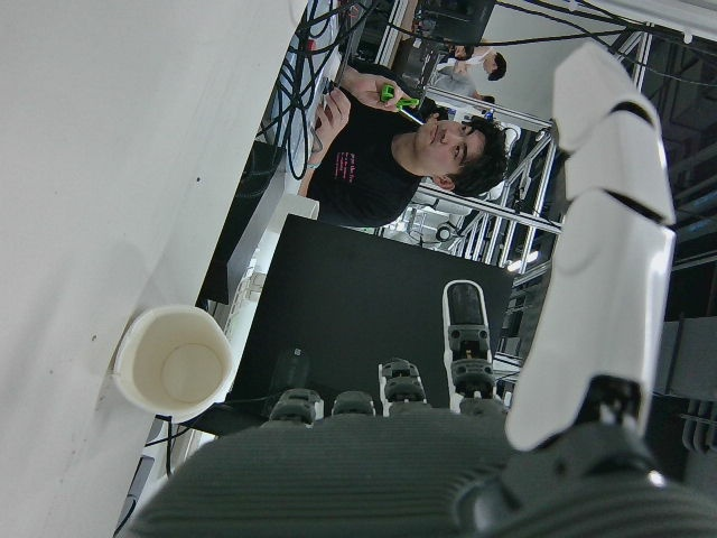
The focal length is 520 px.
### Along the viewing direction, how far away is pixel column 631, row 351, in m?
about 0.076 m

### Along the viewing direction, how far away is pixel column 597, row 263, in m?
about 0.082 m

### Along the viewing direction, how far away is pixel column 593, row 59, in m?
about 0.108 m

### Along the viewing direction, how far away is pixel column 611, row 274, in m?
about 0.080 m

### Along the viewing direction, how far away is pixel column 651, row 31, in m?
about 0.597 m

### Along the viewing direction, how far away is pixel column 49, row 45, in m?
about 0.221 m

